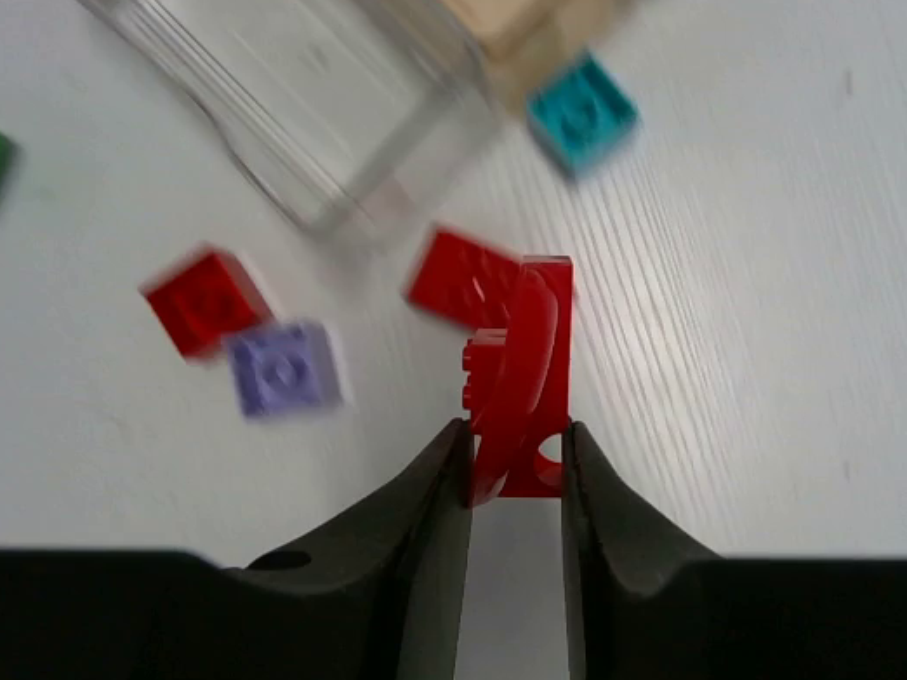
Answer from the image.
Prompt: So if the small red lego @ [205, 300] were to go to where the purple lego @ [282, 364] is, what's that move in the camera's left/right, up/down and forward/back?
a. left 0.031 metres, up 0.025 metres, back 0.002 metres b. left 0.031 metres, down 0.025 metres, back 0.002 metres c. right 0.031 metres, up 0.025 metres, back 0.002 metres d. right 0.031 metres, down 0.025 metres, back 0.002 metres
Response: d

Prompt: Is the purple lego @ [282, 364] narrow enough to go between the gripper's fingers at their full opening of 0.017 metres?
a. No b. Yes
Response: a

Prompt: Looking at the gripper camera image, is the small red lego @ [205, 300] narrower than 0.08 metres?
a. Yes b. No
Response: a

